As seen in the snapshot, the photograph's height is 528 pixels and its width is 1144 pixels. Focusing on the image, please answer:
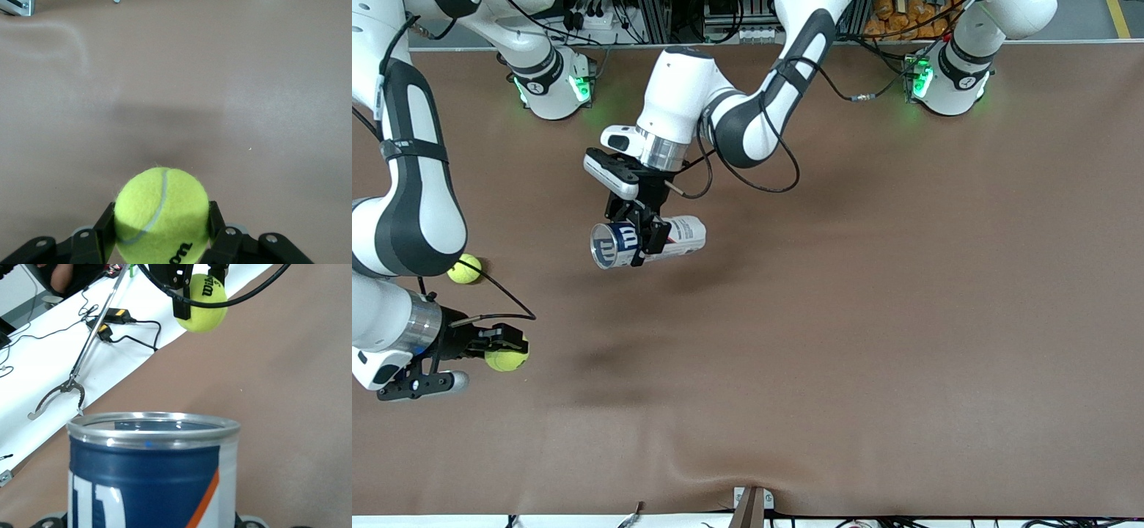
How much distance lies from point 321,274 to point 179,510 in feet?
2.854

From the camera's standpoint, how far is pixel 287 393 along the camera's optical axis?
0.509 meters

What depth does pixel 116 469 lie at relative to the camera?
0.084 m

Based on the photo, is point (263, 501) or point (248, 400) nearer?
point (263, 501)

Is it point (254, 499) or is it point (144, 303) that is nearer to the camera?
point (254, 499)

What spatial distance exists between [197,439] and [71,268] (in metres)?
1.693

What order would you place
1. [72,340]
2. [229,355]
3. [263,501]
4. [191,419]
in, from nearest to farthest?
[191,419], [263,501], [229,355], [72,340]

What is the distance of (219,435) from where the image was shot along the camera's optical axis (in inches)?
3.74

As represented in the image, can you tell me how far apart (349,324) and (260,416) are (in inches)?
12.52

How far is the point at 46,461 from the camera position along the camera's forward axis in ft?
1.770

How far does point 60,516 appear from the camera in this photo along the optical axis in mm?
118

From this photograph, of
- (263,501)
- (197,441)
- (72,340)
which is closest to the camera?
(197,441)

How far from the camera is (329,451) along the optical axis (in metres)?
0.414

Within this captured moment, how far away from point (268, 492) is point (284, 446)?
0.286 ft

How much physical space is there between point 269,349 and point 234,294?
0.942 feet

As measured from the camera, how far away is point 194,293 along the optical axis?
31.5cm

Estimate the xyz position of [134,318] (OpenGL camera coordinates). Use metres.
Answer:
(-0.135, 0.252, -0.863)

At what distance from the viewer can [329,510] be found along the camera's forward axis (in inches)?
14.14

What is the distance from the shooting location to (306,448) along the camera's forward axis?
1.399 feet

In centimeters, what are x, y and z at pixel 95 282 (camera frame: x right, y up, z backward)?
(-35.1, 49.2, -115.6)

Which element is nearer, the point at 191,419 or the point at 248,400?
the point at 191,419

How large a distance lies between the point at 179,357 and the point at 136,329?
0.224m

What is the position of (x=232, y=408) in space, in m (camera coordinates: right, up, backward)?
(0.111, -0.026, -0.519)
